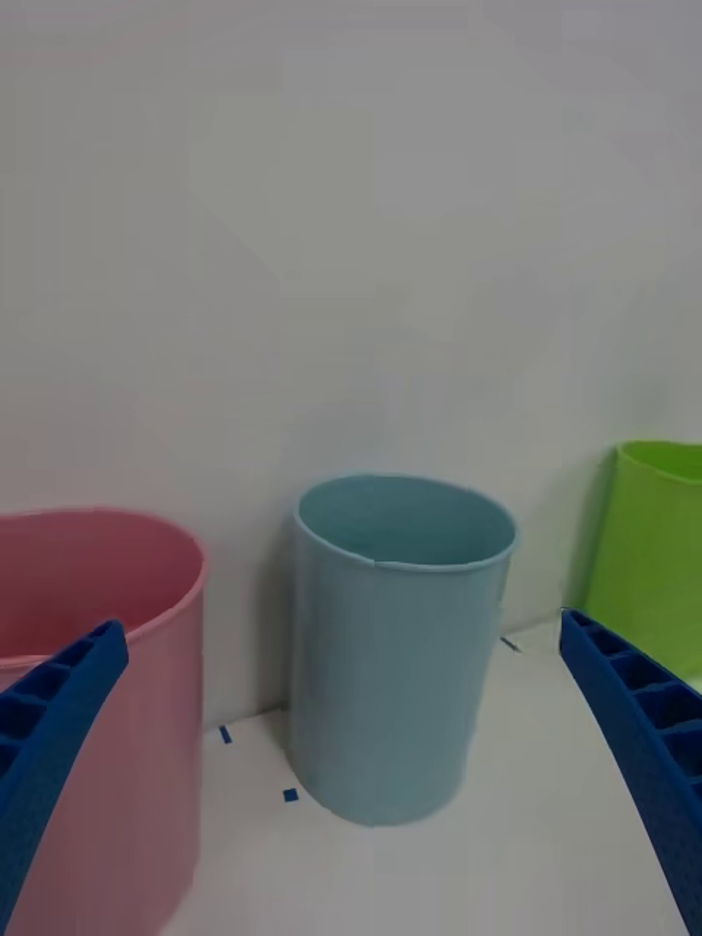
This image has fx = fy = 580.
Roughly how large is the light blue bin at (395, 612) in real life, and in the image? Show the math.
Actual span ≈ 26.8 cm
Opposite edges: (397, 823), (407, 476)
Span in the image = √((407 - 397)² + (823 - 476)²) = 347 px
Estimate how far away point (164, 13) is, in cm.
32.8
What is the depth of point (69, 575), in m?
0.389
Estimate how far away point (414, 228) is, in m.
0.447
